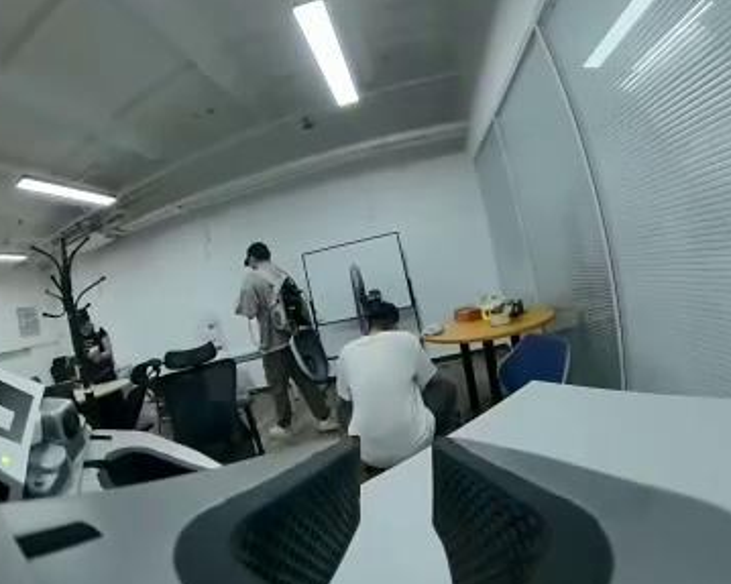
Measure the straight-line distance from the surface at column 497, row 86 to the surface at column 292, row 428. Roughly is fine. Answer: 12 feet
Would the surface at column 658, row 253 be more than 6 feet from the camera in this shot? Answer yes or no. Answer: no
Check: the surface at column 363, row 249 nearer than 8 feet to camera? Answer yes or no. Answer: no
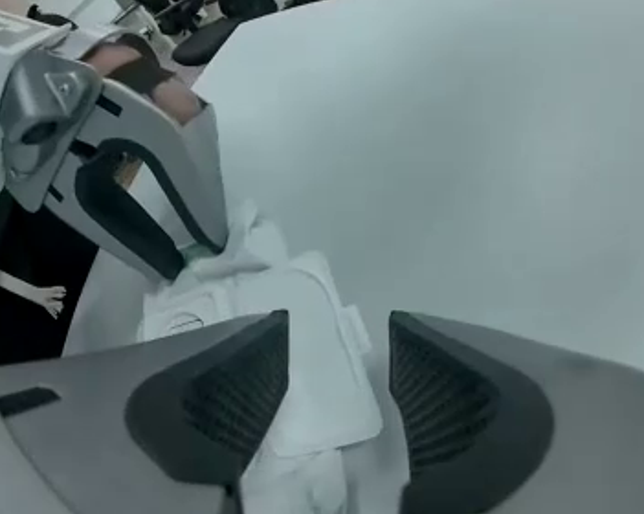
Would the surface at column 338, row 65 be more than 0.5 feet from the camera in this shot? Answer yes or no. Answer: yes
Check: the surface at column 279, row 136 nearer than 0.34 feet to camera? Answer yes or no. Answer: no
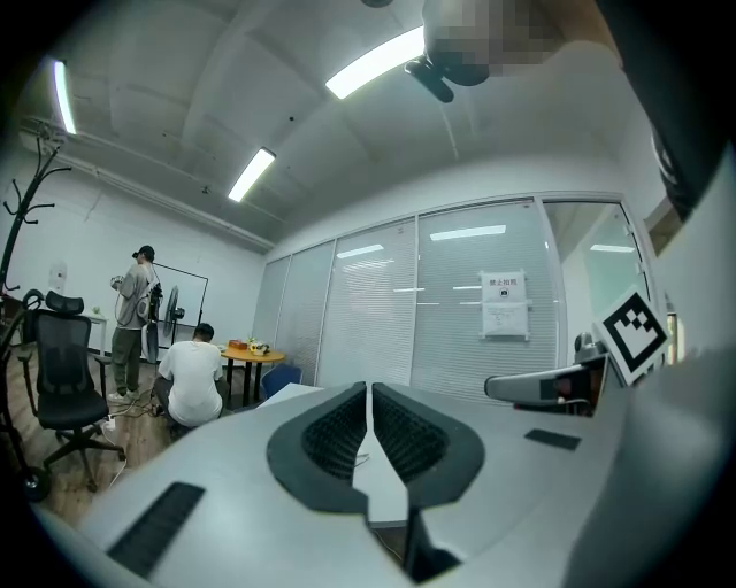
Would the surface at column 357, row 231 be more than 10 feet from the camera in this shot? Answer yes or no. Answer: no
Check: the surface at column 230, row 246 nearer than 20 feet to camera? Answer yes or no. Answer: yes
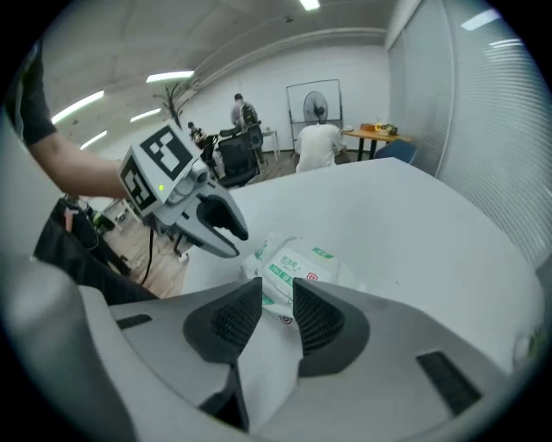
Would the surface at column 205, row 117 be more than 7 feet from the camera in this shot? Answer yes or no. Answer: yes
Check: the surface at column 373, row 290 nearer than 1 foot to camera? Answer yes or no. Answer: yes
